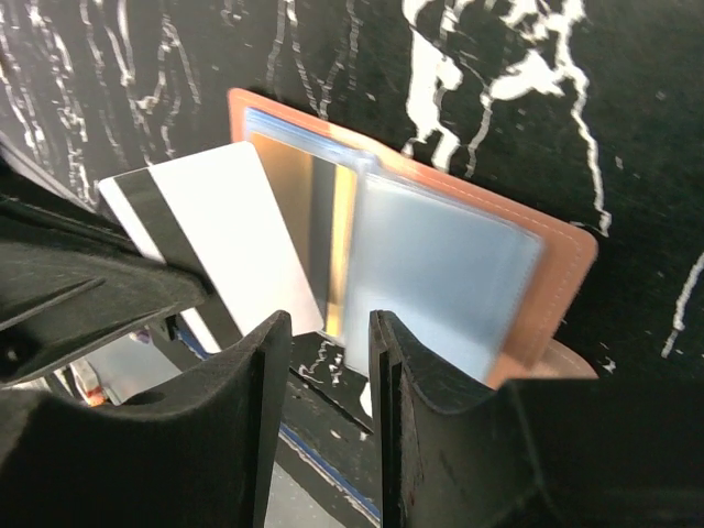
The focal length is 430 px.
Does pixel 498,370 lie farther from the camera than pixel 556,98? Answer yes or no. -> Yes
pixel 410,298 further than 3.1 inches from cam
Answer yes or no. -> Yes
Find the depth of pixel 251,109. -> 7.1 inches
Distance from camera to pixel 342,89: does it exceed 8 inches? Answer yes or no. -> No
